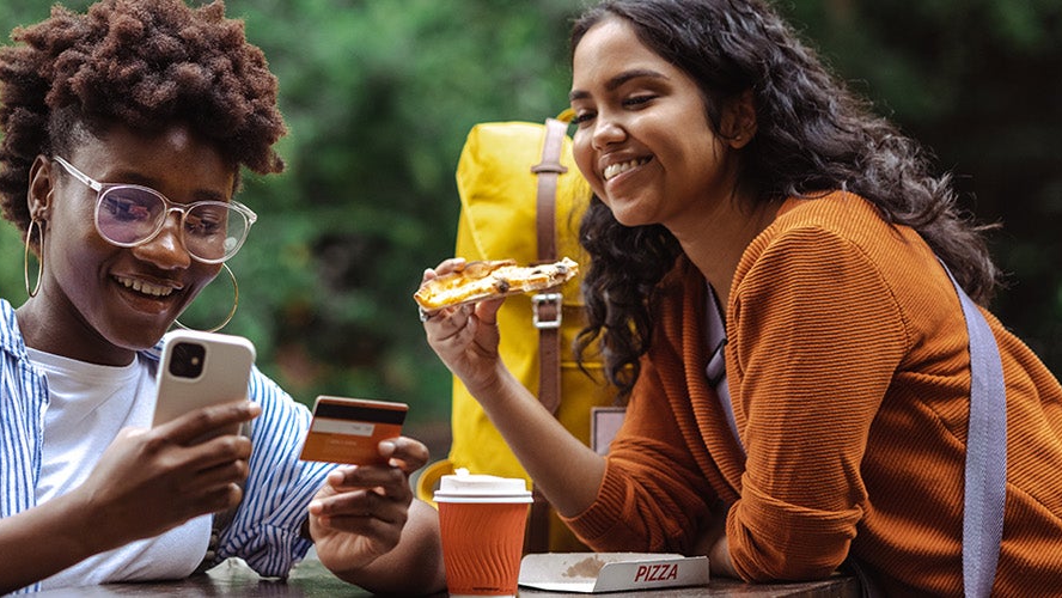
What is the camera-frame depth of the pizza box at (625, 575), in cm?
246.3
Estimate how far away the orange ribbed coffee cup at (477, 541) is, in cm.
221.5
